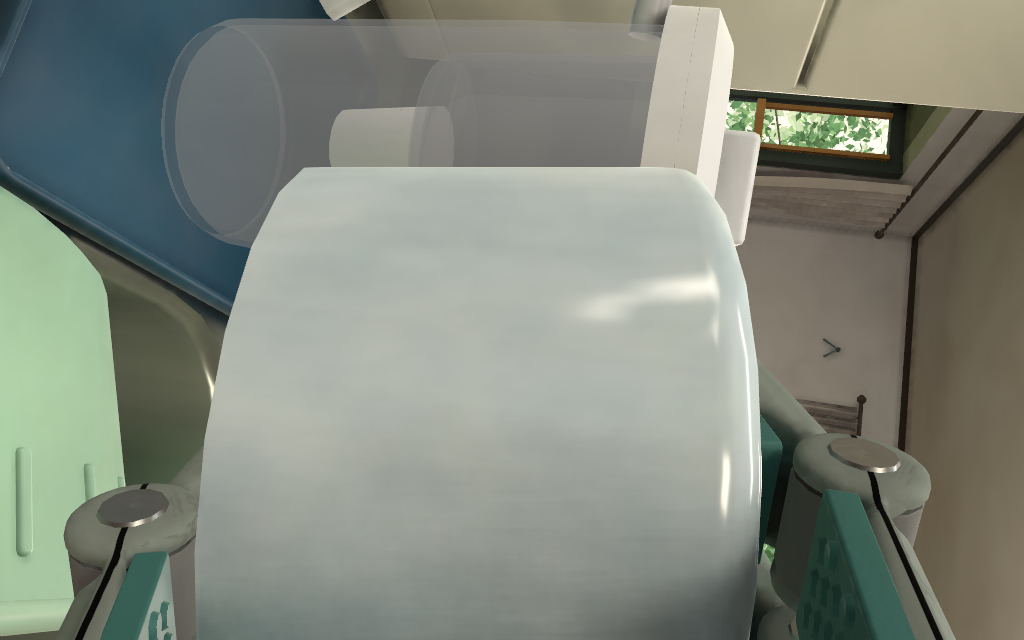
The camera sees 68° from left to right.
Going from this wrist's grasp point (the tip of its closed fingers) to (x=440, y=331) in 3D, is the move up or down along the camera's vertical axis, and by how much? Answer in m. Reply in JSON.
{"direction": "up", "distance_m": 0.023}

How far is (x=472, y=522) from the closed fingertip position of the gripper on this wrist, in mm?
50

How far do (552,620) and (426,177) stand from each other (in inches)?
2.37

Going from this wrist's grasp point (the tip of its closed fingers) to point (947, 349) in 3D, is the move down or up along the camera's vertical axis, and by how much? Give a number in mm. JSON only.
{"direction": "down", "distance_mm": 115}

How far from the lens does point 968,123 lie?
300.6 cm

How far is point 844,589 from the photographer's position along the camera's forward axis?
70 mm

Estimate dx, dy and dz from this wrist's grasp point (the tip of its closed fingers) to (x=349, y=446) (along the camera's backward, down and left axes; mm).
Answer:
(49, -11, 14)

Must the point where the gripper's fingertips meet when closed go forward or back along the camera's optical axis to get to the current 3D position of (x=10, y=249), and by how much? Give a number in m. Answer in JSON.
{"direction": "forward", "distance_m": 0.074}

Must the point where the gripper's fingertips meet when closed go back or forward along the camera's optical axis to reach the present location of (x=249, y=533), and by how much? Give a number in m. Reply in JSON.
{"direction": "back", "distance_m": 0.049}

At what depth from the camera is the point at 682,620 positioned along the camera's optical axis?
77mm

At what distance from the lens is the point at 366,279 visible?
8.8 centimetres

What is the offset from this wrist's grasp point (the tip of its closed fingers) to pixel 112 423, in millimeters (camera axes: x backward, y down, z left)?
(-116, 9, 126)

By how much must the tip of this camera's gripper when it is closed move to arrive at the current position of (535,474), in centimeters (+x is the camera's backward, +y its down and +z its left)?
(5.0, -0.8, -0.6)

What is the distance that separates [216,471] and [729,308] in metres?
0.06

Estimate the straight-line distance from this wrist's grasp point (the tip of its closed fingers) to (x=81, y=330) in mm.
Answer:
164

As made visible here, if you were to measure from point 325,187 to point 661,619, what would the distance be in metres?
0.07

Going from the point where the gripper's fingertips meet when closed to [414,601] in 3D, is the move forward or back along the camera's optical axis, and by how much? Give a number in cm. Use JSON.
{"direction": "back", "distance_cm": 4.9}

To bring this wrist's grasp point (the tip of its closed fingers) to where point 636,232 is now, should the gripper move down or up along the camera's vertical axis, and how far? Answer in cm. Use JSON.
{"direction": "up", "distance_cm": 3.5}

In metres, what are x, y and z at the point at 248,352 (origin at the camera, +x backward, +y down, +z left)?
(-0.083, 0.004, 0.029)

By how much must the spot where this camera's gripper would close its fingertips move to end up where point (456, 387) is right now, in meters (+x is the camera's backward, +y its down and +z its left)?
(0.047, -0.017, 0.003)
